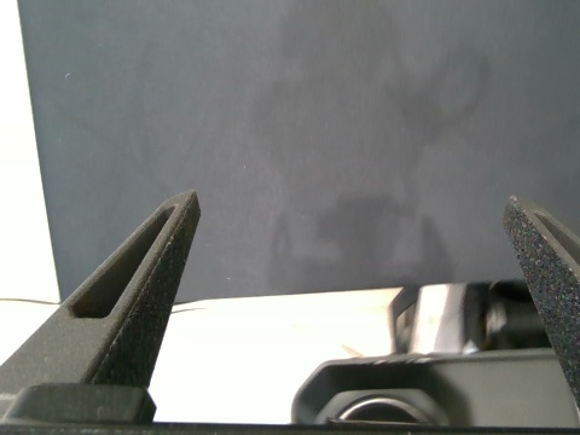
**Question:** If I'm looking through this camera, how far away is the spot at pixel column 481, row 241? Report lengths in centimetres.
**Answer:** Around 27.7 cm.

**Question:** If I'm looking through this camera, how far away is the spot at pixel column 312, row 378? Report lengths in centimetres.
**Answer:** Around 30.2 cm.

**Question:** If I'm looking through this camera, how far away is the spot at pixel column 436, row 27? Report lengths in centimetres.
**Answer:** Around 26.8 cm.

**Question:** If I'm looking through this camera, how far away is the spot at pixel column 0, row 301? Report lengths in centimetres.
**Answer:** Around 35.2 cm.

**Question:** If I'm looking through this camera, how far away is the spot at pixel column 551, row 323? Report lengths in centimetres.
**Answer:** Around 9.5 cm.

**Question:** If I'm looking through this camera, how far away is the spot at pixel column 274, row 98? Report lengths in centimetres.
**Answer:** Around 29.4 cm.

